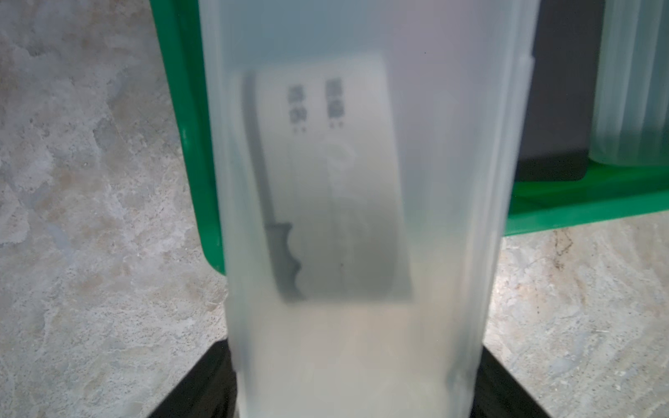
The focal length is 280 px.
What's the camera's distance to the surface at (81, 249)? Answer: 224 millimetres.
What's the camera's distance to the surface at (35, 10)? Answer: 194 millimetres.
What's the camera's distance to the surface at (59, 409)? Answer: 252 millimetres.
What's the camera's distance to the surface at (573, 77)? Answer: 163 millimetres.
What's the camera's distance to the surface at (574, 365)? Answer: 227 millimetres.
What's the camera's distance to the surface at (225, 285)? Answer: 225 millimetres.
